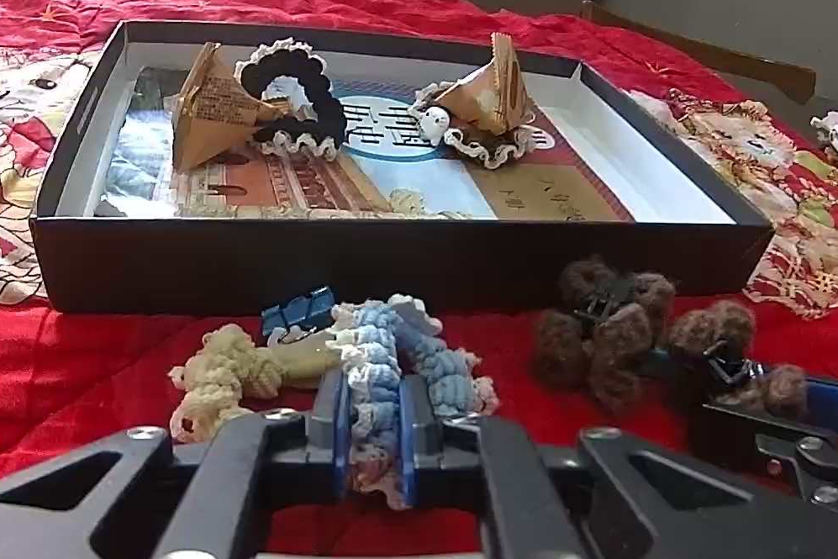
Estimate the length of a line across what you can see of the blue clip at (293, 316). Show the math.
True size: about 2.6 cm
Opposite edges: (260, 326), (335, 304)
Size in the image = sqrt((335 - 260)^2 + (326 - 304)^2) = 78 px
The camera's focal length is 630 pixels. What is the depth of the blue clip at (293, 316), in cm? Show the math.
Depth = focal length * true size / size in the image = 630 * 2.6 / 78 = 21.0 cm
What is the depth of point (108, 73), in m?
0.31
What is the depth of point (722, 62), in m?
0.86
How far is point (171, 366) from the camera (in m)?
0.19
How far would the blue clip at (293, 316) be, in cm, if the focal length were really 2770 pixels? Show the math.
Depth = focal length * true size / size in the image = 2770 * 2.6 / 78 = 92.3 cm
